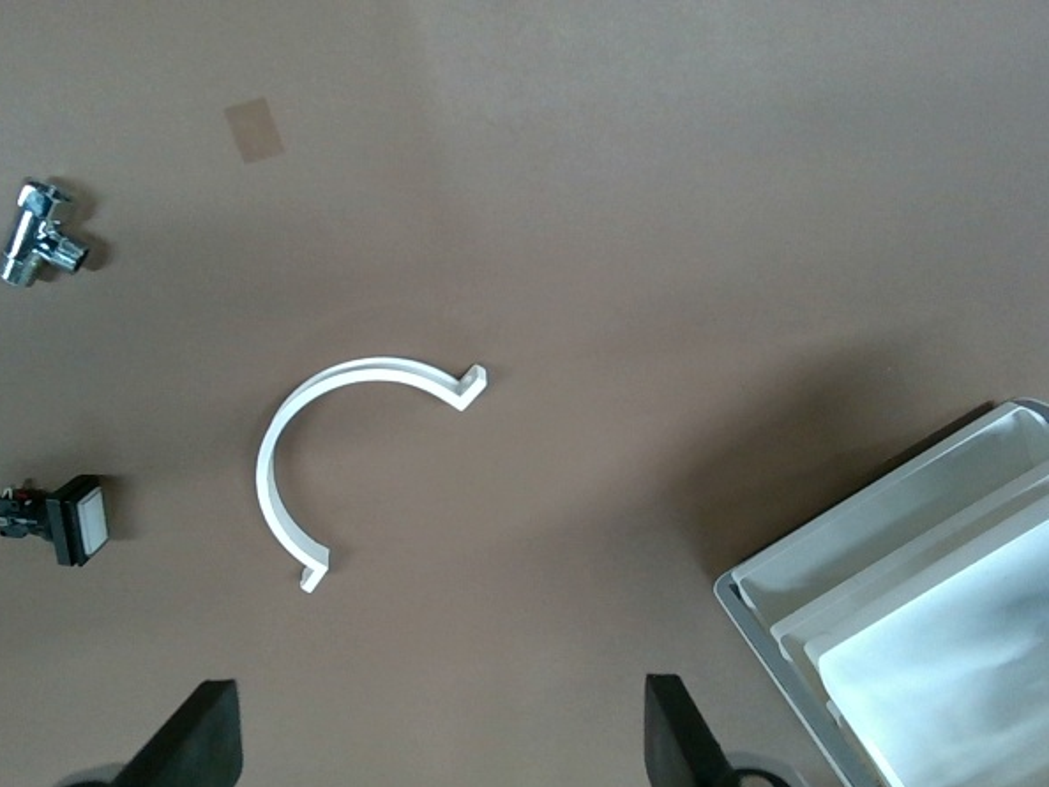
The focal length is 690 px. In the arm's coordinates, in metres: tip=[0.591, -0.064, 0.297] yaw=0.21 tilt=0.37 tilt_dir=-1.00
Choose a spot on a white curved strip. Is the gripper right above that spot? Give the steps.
White curved strip: at (458, 392)
Going straight down, the gripper lands at: (407, 335)
Offset right in the picture ≈ 0.029 m
Offset up in the picture ≈ -0.034 m
Picture right, in the arm's axes = (cos(yaw), sin(yaw)) = (cos(0.21), sin(0.21)) = (0.978, 0.208)
Picture up, in the arm's axes = (-sin(yaw), cos(yaw)) = (-0.208, 0.978)
Move = offset right * picture right + offset up * picture up = 0.029 * (0.978, 0.208) + (-0.034) * (-0.208, 0.978) = (0.035, -0.027) m
Target = tip + move = (0.591, -0.064) + (0.035, -0.027) = (0.626, -0.091) m
Length of the move = sqrt(0.035^2 + (-0.027)^2) = 0.044 m
Lined up (within 0.02 m)? 0.044 >= 0.02, so no
